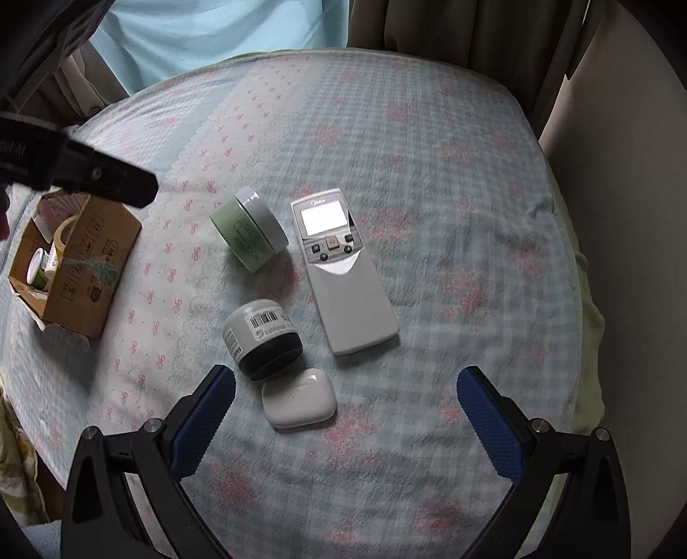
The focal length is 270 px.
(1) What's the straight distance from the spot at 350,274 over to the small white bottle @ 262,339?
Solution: approx. 0.093 meters
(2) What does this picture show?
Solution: A robot gripper is held over a patterned cloth on which a white remote, two jars, a small white case and a cardboard box are resting.
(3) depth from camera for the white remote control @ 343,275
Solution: approx. 0.227 meters
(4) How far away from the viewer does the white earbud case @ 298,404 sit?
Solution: approx. 0.190 meters
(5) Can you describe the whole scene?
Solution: A white remote control lies on a blue checked and floral cloth, next to a green jar with a pale lid, a black and white jar and a small white rounded case. An open cardboard box with a few items inside sits on the left, and curtains hang at the back. Two gripper jaws with blue pads reach in from the bottom, and another dark mechanical part enters from the upper left.
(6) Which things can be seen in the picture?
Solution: Remote control, two jars, white rounded case, cardboard box, patterned cloth, curtains, gripper
